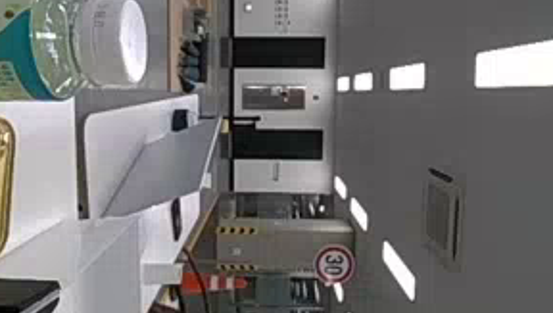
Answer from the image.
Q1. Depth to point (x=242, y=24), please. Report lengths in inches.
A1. about 284.4 inches

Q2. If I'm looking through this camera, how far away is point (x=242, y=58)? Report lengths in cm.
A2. about 727.5 centimetres

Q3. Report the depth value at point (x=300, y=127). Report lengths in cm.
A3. about 802.2 centimetres

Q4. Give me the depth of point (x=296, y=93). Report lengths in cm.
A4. about 783.5 centimetres

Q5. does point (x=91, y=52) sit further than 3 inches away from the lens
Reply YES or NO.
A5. YES

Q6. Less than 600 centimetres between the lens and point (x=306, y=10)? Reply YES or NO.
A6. NO

